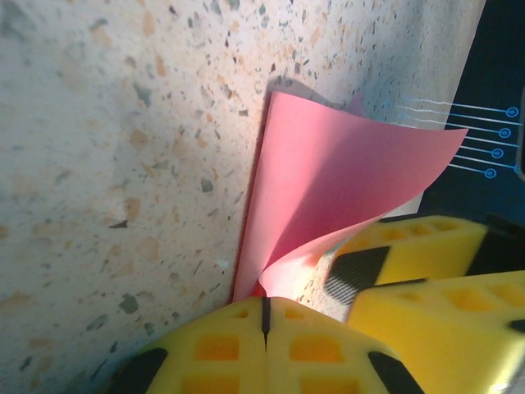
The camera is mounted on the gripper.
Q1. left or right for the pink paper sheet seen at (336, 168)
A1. Right.

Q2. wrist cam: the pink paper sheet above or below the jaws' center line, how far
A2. Up 3.5 cm.

